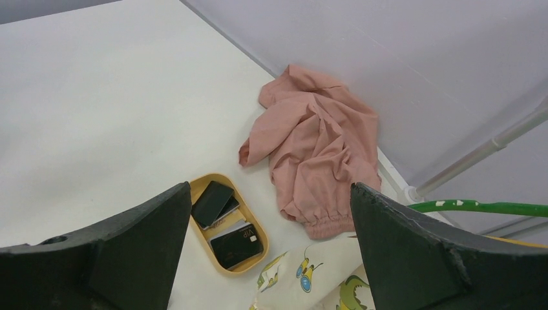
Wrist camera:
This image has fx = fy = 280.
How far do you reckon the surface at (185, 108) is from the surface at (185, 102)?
1.9 centimetres.
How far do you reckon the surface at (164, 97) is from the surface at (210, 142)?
16.3 centimetres.
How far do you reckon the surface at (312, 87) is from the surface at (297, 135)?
20.4 centimetres.
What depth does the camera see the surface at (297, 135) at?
60.9 centimetres.
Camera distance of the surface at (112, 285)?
7.6 centimetres.
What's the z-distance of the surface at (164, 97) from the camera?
65.7 centimetres.
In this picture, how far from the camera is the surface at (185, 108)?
65.8 centimetres.
